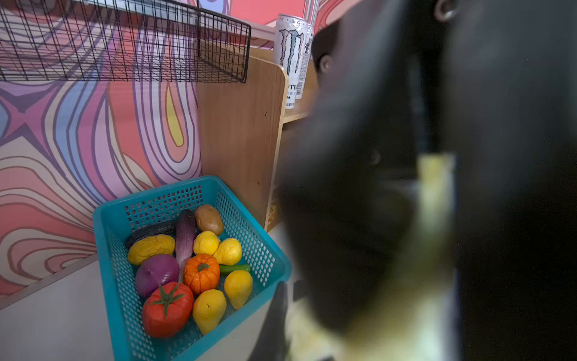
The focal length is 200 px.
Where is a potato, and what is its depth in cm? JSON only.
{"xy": [209, 218], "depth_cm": 50.6}
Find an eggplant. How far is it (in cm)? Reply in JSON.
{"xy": [184, 234], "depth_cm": 46.8}
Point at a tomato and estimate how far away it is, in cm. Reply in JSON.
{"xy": [167, 309], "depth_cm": 32.8}
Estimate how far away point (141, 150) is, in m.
0.463
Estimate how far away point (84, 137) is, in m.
0.378
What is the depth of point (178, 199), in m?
0.517
